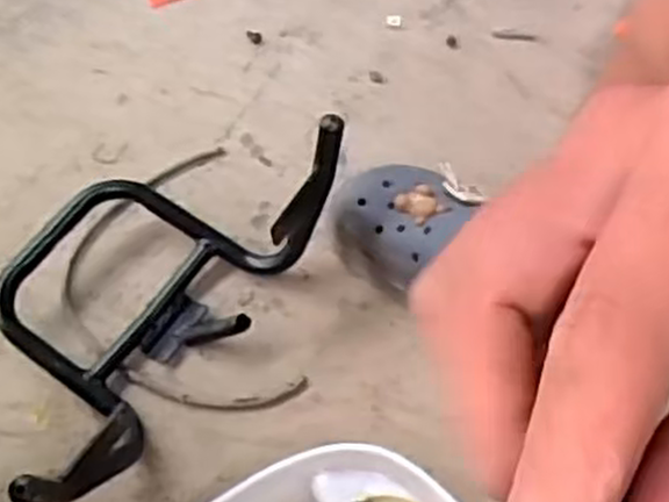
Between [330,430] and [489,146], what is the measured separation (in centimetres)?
30.8

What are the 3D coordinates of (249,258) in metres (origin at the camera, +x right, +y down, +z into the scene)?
(-0.072, 0.007, 0.784)

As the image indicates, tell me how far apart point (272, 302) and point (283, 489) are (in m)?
0.173

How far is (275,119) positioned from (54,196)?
0.218 metres

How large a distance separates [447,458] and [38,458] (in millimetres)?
325

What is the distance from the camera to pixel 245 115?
89.6 cm

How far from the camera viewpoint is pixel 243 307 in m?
0.778

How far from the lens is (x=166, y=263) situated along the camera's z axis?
0.810 meters

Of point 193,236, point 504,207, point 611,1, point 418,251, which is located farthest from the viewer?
point 611,1

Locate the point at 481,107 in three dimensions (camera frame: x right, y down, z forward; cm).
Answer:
(14.2, -13.8, 85.1)

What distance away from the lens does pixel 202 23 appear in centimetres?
97.0

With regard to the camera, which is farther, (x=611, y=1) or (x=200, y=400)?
(x=611, y=1)

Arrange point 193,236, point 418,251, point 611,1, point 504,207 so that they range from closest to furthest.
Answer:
point 504,207 → point 418,251 → point 193,236 → point 611,1

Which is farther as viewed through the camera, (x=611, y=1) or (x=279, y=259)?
(x=611, y=1)

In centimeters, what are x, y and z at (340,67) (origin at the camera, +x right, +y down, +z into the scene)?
(0.7, -18.4, 90.2)

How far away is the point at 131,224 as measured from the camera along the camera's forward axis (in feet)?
2.743

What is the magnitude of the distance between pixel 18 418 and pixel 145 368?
11.0cm

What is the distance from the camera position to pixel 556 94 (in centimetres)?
84.7

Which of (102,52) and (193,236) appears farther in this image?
(102,52)

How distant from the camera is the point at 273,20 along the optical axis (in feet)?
3.112

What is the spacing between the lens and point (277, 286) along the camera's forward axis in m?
0.779

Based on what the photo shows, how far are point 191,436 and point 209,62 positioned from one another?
40.1 centimetres

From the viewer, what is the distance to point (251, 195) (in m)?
0.839
